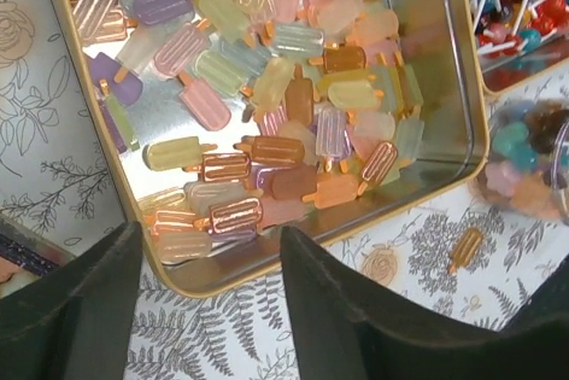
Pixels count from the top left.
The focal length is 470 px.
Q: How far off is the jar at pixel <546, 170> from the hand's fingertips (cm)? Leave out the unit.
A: 24.0
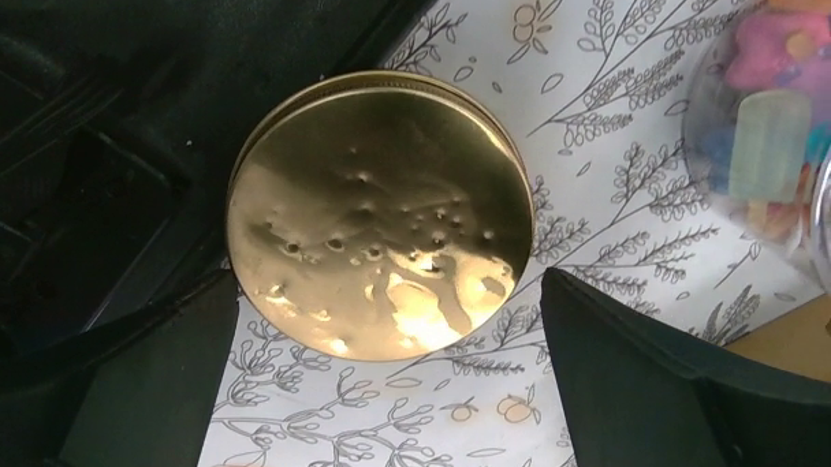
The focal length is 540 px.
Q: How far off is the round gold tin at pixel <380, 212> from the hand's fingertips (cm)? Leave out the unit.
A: 3.0
